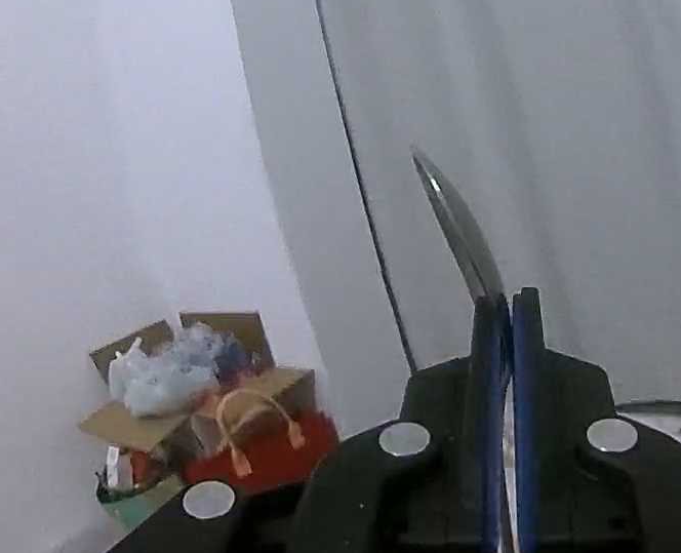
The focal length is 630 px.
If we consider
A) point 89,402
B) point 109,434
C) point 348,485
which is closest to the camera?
point 348,485

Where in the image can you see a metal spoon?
(459,233)

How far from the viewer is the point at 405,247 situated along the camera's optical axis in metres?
1.60

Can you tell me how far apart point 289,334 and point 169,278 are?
1.554ft

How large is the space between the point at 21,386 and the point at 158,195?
65.6cm

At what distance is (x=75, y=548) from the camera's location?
4.970ft

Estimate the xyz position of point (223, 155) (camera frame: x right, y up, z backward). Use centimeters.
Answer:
(-28.6, 27.6, -147.2)

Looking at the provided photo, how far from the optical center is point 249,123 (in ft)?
4.52

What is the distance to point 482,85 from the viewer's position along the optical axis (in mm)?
1321

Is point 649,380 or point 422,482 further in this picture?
point 649,380

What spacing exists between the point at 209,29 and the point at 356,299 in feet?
2.42

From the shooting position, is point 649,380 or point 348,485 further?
point 649,380

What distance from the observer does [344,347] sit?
1538 millimetres

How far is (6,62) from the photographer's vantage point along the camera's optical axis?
1.51 meters

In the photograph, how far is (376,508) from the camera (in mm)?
74

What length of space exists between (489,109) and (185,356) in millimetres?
928

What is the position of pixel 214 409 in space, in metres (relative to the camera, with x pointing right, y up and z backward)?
(-0.292, -0.304, -1.394)

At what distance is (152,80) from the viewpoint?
1.57 metres
